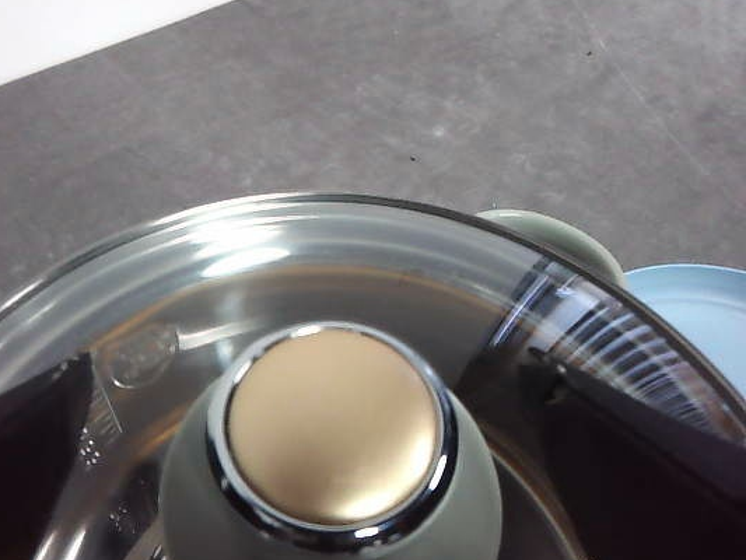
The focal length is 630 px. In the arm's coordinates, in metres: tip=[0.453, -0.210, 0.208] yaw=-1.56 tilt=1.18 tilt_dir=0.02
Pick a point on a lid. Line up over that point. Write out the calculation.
Lid: pixel (526, 336)
Going straight down, the gripper lands at: (308, 371)
Error right in the picture ≈ 0.074 m
Error up in the picture ≈ 0.061 m
Picture right, in the arm's axes = (cos(yaw), sin(yaw)) = (cos(-1.56), sin(-1.56)) = (0.011, -1.000)
Picture up, in the arm's axes = (-sin(yaw), cos(yaw)) = (1.000, 0.011)
Move = error right * picture right + error up * picture up = 0.074 * (0.011, -1.000) + 0.061 * (1.000, 0.011) = (0.062, -0.073) m
Target = tip + move = (0.453, -0.210) + (0.062, -0.073) = (0.515, -0.283) m
Length of the move = sqrt(0.062^2 + (-0.073)^2) = 0.096 m
Lined up before the move (within 0.02 m)? 0.096 >= 0.02, so no
